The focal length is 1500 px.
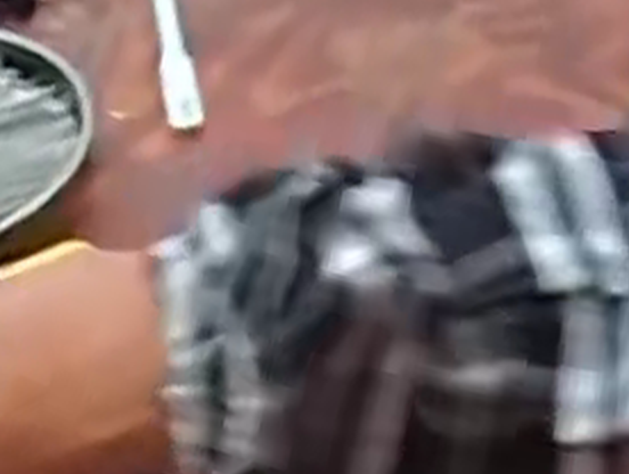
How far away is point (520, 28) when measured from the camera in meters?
0.566

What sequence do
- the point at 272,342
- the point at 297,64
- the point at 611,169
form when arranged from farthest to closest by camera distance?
the point at 297,64 > the point at 611,169 > the point at 272,342

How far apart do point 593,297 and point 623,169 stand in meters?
0.037

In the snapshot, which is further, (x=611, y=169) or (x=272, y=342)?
(x=611, y=169)

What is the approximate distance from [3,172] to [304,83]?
0.114m

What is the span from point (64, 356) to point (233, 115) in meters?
0.228

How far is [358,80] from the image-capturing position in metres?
0.549

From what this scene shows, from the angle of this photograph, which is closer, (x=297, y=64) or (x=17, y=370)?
(x=17, y=370)

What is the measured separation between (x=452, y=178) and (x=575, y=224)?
0.035m

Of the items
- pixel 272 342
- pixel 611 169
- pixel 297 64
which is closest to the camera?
pixel 272 342

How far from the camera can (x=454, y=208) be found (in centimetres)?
34.0

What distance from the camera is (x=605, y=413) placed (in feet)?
0.970

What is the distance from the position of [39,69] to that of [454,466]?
286 mm

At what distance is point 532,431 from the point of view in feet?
0.977

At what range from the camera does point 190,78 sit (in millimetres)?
537

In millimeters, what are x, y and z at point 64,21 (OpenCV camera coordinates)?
(-99, -86, 590)

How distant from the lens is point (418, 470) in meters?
0.308

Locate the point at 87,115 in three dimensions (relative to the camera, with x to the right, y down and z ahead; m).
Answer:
(-0.079, -0.043, 0.520)

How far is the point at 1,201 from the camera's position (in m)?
0.494

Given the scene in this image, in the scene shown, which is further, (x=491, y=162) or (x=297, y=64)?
(x=297, y=64)

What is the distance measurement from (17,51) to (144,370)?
0.265 meters

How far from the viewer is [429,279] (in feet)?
0.968

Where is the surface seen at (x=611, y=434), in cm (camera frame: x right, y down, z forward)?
(5.7, 3.8, 29.5)
